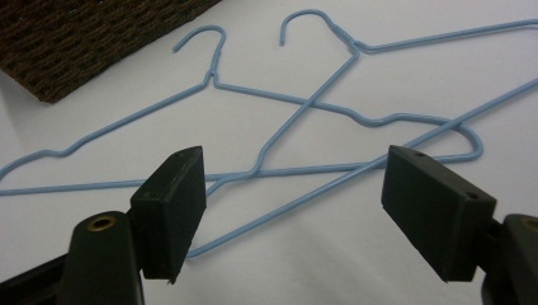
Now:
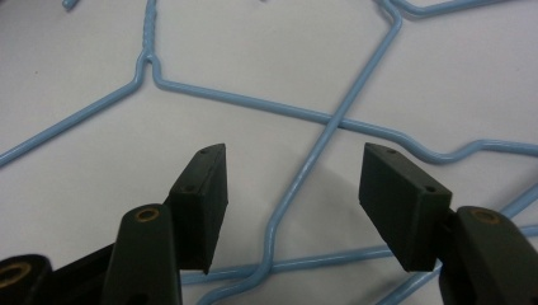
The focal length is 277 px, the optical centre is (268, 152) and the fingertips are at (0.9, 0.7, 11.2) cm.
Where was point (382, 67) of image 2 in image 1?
[344, 77]
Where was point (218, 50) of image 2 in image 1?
[252, 69]
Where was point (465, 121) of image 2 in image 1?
[392, 104]
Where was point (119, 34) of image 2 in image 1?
[199, 62]
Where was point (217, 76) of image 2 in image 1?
[248, 82]
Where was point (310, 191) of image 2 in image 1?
[290, 137]
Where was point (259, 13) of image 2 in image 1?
[278, 52]
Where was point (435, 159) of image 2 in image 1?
[369, 123]
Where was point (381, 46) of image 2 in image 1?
[345, 66]
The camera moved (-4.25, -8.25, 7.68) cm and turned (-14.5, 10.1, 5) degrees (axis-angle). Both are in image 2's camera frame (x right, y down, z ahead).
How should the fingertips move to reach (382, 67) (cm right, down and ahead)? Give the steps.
Match in image 1: (344, 77)
Lens distortion: small
With the camera's turn undone = (344, 77) rotated by (14.5, -10.1, -5) degrees = (288, -7)
Shift in x = 288 - 382 = -94 px
Pixels from centre = 288 - 268 = 20 px
Depth = (focal length * move right - pixels from centre * move ahead) / shift = (277 * (-4.25) - 20 * 7.68) / (-94) = (-1177.25 - 153.6) / (-94) = -1330.85 / (-94) = 14.2 cm
Right of the camera = (x - centre x) * depth / focal length = (382 - 268) * 14.2 / 277 = 5.8 cm
Down from the camera = (y - centre y) * depth / focal length = (67 - 152) * 14.2 / 277 = -4.4 cm
Offset = (right, down, depth) - fingertips = (5.8, -4.4, 14.2) - (0.9, 0.7, 11.2) = (4.9, -5.1, 3.0) cm
Would closing now pinch that exact spot? no
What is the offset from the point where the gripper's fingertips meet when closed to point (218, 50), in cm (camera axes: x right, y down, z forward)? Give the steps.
Match in image 1: (252, 69)
Lens distortion: small
With the camera's turn undone = (252, 69) rotated by (14.5, -10.1, -5) degrees = (185, -15)
Shift in y = -15 - 50 = -65 px
Pixels from centre = -15 - 152 = -167 px
Depth = (focal length * move down - pixels from centre * move ahead) / shift = (277 * (-8.25) - (-167) * 7.68) / (-65) = (-2285.25 - (-1282.56)) / (-65) = -1002.69 / (-65) = 15.4 cm
Right of the camera = (x - centre x) * depth / focal length = (218 - 268) * 15.4 / 277 = -2.8 cm
Down from the camera = (y - centre y) * depth / focal length = (50 - 152) * 15.4 / 277 = -5.7 cm
Offset = (right, down, depth) - fingertips = (-2.8, -5.7, 15.4) - (0.9, 0.7, 11.2) = (-3.7, -6.4, 4.2) cm
Would closing now pinch that exact spot? no
